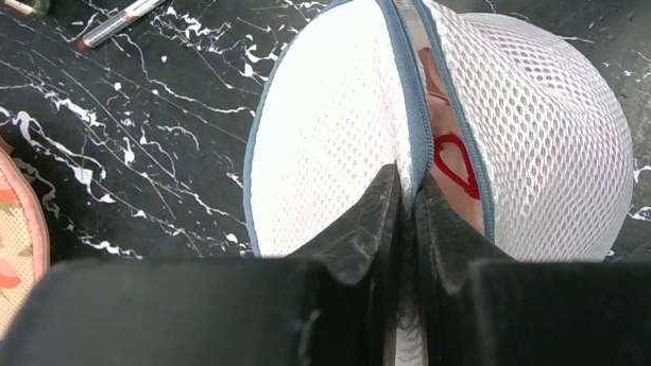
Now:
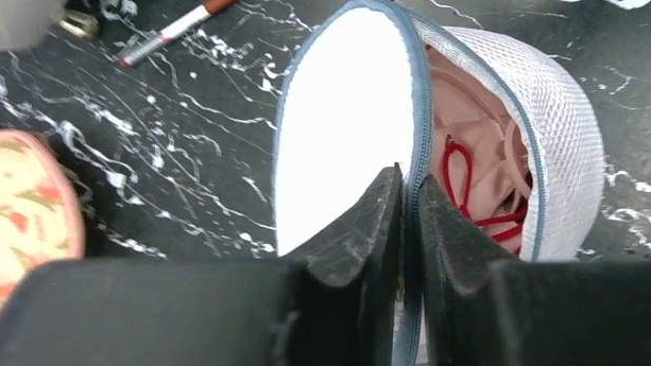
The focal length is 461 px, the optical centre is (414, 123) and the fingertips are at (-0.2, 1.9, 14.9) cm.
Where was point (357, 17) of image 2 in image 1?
[354, 8]
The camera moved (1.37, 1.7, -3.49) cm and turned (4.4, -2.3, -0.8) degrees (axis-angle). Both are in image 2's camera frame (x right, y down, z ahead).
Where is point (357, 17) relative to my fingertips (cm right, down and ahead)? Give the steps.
In image 1: (354, 8)
Lens distortion: small
Without the rotation = (354, 8) rotated by (-4.4, 2.3, 0.8) degrees = (375, 45)
Shift in y = 45 − 17 = 28 px
Pixels from centre = 45 − 123 = -78 px
Depth = (focal length × move down − pixels from centre × move ahead) / shift = (461 × 1.7 − (-78) × (-3.49)) / 28 = (783.7 − 272.22) / 28 = 511.48 / 28 = 18.3 cm
Right of the camera = (x − centre x) × depth / focal length = (357 − 414) × 18.3 / 461 = -2.3 cm
Down from the camera = (y − centre y) × depth / focal length = (17 − 123) × 18.3 / 461 = -4.2 cm
From the fingertips = (right, down, depth) − fingertips = (-2.3, -4.2, 18.3) − (-0.2, 1.9, 14.9) = (-2.1, -6.1, 3.4) cm
Would the fingertips close on that exact spot? no
